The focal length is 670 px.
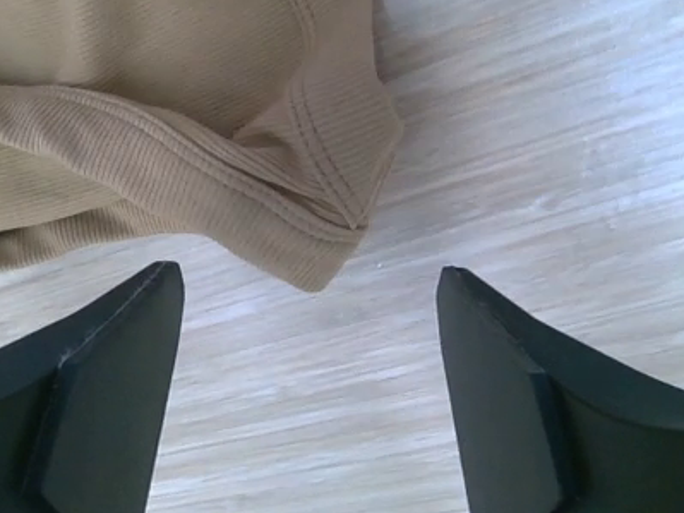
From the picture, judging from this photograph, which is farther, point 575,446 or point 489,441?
point 489,441

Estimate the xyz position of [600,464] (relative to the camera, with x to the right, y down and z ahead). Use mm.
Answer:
(26, 20, 69)

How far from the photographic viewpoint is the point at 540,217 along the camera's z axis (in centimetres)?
19.5

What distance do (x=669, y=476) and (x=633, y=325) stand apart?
0.522 feet

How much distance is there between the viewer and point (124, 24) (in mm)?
192

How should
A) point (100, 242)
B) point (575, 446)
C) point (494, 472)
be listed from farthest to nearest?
point (100, 242) → point (494, 472) → point (575, 446)

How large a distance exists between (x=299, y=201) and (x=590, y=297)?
93 millimetres

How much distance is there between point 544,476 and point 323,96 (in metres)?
0.109

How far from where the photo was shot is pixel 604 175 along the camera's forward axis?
18.8cm

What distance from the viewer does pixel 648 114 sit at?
179mm

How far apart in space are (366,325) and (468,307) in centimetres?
9.4

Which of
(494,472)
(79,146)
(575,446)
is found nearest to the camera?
(575,446)

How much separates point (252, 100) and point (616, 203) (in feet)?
0.354

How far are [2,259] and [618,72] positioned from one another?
19.2 cm

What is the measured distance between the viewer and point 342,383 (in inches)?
8.96

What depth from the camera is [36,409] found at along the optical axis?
0.251ft

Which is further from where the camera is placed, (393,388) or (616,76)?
(393,388)

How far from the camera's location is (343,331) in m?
0.220

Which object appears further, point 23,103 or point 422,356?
point 422,356

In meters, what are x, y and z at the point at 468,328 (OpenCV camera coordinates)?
(0.023, 0.013, 0.126)

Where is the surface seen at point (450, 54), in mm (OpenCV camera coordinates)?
(30, -56, 182)

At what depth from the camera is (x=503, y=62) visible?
18.0 centimetres

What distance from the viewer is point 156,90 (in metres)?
0.198
